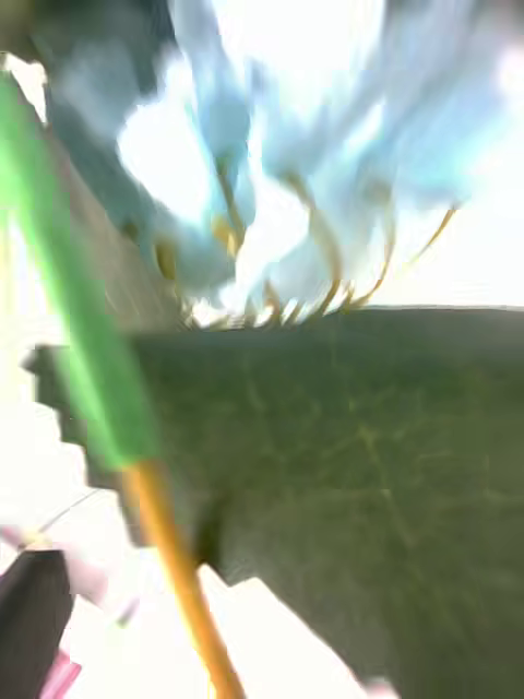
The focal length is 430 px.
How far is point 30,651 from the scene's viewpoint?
0.08 meters

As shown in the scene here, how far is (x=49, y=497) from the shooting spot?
1.45 meters

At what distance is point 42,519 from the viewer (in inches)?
56.02

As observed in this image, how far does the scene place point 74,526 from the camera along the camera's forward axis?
1453mm

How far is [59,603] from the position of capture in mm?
91

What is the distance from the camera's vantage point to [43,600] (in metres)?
0.08

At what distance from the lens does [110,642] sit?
113.5cm
